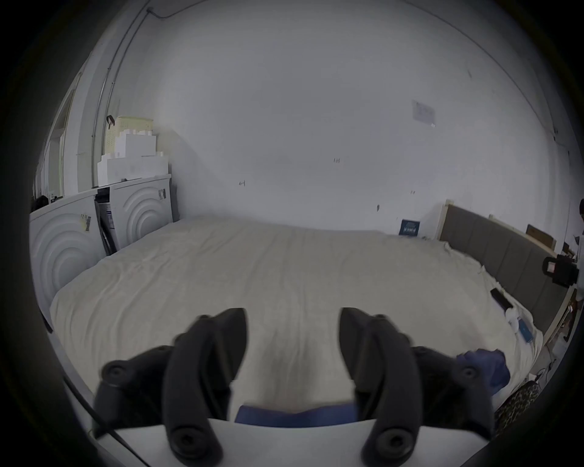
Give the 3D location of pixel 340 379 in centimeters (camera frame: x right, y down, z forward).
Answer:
(9.6, 29.2, 25.7)

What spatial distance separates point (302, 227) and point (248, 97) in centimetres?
103.0

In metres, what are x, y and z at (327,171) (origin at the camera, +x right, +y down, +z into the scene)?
(0.230, -0.419, 1.085)

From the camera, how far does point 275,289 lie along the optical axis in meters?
0.516

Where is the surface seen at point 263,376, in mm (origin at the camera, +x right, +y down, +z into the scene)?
(-57, 279, 259)

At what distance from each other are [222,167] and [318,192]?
0.720 metres

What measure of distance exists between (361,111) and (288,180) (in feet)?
2.347

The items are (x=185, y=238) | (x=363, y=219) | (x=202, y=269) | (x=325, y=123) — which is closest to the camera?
(x=202, y=269)

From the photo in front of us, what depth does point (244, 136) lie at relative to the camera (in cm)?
104.8

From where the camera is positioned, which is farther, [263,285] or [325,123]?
[325,123]

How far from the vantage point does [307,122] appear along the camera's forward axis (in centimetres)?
98.2

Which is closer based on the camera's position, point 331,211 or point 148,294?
point 148,294

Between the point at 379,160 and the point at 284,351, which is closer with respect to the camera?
the point at 284,351

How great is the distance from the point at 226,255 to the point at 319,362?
21.61 inches

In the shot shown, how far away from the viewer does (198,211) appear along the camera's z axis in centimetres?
127.4

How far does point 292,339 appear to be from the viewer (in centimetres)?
35.3

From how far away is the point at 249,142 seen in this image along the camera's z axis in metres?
1.062

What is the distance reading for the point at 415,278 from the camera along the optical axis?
0.586m

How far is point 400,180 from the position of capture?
1.042 metres

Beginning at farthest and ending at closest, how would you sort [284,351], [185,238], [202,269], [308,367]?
[185,238] > [202,269] > [284,351] > [308,367]

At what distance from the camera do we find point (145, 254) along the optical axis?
0.600 meters

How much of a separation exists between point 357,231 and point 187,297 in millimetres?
1052

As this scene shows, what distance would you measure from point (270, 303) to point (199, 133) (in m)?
1.318
